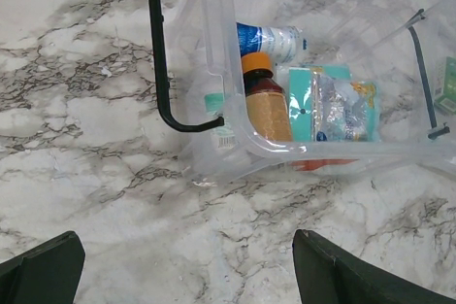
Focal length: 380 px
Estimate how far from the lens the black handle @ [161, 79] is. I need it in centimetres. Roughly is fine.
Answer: 24
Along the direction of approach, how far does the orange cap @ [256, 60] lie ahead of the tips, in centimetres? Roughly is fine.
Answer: 22
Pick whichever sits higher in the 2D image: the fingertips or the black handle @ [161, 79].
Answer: the black handle @ [161, 79]
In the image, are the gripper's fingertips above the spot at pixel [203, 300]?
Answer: yes
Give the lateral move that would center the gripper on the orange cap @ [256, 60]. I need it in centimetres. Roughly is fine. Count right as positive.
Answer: +5
